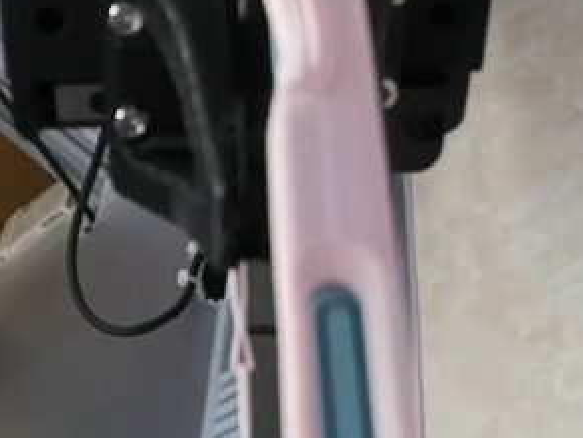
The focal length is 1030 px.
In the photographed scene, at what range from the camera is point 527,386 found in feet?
1.235

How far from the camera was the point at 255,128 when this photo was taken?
14.3cm

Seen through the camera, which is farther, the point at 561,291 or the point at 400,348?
the point at 561,291

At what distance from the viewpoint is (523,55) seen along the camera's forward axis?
514 millimetres

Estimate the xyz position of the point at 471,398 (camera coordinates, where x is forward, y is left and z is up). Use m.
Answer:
(0.391, -0.069, -0.068)

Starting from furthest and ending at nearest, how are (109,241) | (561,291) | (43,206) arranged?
1. (43,206)
2. (109,241)
3. (561,291)

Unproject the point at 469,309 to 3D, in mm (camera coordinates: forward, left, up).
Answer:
(426, -74, -37)

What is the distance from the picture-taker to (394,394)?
89mm

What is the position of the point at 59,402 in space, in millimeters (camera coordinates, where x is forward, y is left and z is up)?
(631, 146, -116)

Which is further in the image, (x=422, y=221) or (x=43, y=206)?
(x=43, y=206)

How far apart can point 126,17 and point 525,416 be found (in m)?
0.243

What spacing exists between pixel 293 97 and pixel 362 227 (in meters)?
0.017

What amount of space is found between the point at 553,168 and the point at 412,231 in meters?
0.077

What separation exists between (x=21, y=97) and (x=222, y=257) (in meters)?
0.091

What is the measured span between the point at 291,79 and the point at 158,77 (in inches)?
3.28

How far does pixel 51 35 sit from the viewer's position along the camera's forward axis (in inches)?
7.97

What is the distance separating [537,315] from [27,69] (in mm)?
250

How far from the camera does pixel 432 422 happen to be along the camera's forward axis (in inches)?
15.67

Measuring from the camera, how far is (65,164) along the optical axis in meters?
0.801

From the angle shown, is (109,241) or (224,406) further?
(109,241)

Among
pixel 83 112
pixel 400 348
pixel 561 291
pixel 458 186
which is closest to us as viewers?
pixel 400 348

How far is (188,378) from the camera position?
1.777 ft

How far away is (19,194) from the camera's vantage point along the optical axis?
1654mm
